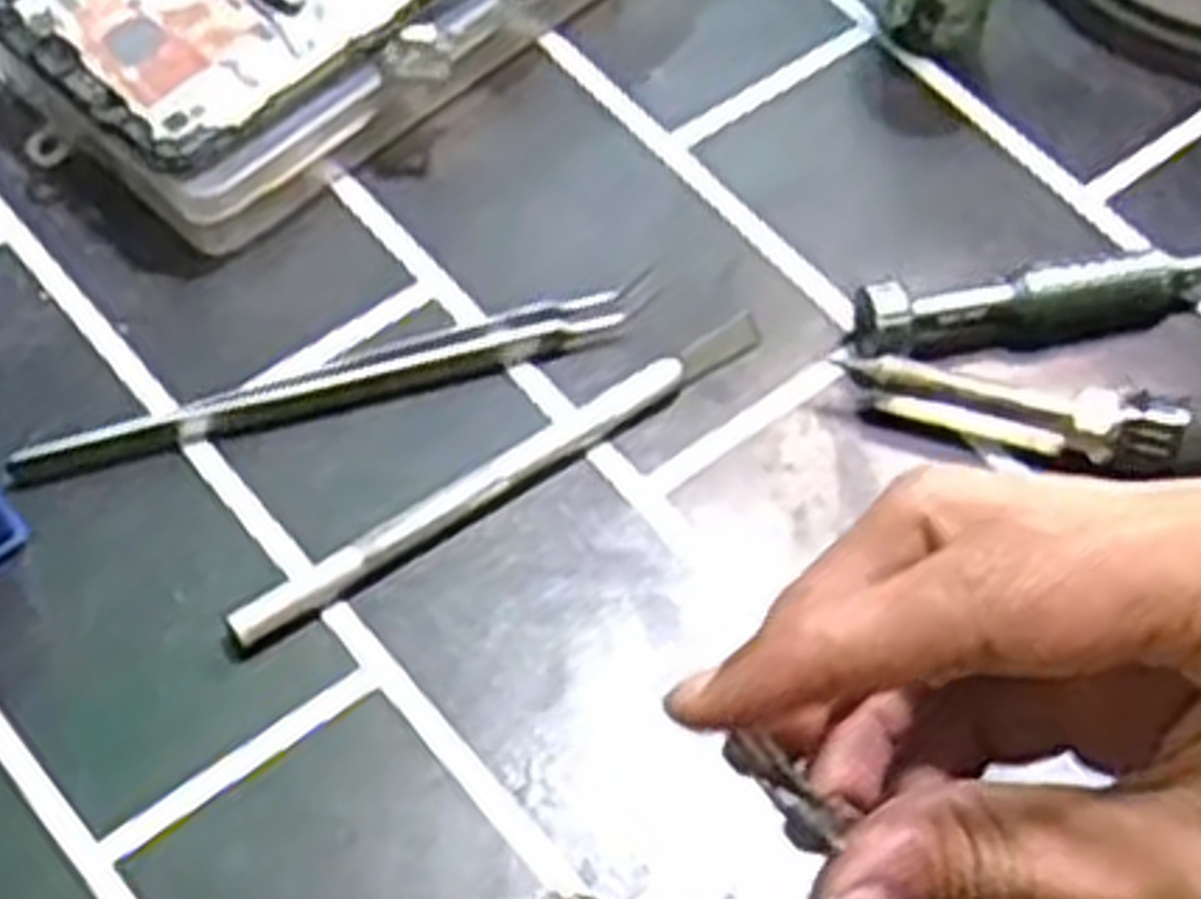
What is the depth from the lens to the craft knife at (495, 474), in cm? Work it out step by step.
Edge pixels: (228, 644), (755, 329)
Actual size across the view ≈ 13.5 cm
Apparent size = √((755 - 228)² + (644 - 329)²) = 614 px
Focal length ≈ 1790 px
Depth = focal length × actual size / apparent size = 1790 × 13.5 / 614 = 39.4 cm
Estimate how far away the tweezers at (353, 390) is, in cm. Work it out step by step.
Edge pixels: (6, 472), (635, 310)
Actual size across the view ≈ 14.7 cm
Apparent size = √((635 - 6)² + (472 - 310)²) = 650 px
Depth = focal length × actual size / apparent size = 1790 × 14.7 / 650 = 40.5 cm
